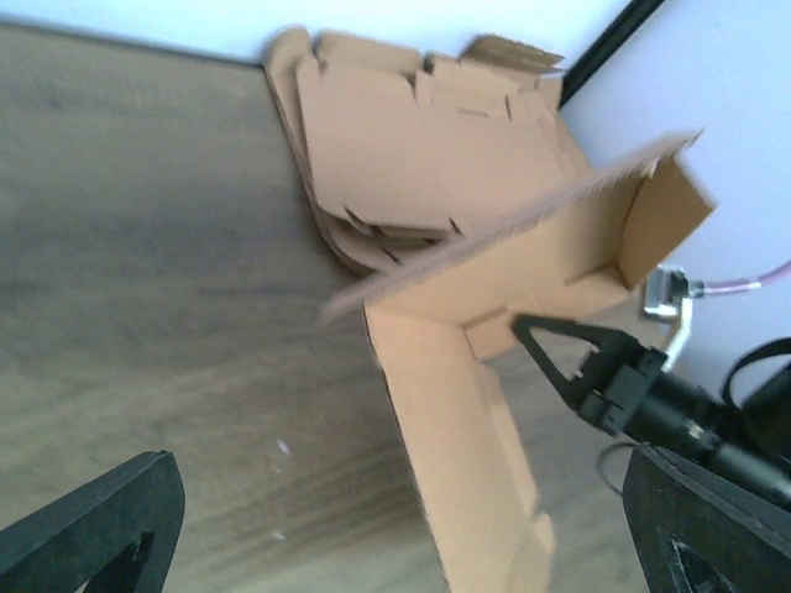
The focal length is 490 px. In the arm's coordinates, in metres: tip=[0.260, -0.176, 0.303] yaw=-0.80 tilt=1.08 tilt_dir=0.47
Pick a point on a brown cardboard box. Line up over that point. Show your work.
Brown cardboard box: pixel (577, 250)
Going straight down, the gripper lands at: (186, 569)
Gap right in the picture ≈ 0.172 m
Gap up in the picture ≈ 0.174 m
Picture right, in the arm's axes = (cos(yaw), sin(yaw)) = (cos(-0.80), sin(-0.80)) = (0.697, -0.717)
Picture up, in the arm's axes = (-sin(yaw), cos(yaw)) = (0.717, 0.697)
Move = gap right × picture right + gap up × picture up = 0.172 × (0.697, -0.717) + 0.174 × (0.717, 0.697) = (0.245, -0.002) m
New position = tip + move = (0.260, -0.176) + (0.245, -0.002) = (0.505, -0.178) m
Distance to move = √(0.245² + (-0.002)²) = 0.245 m
Lined up before the move (within 0.02 m)? 0.245 ≥ 0.02, so no
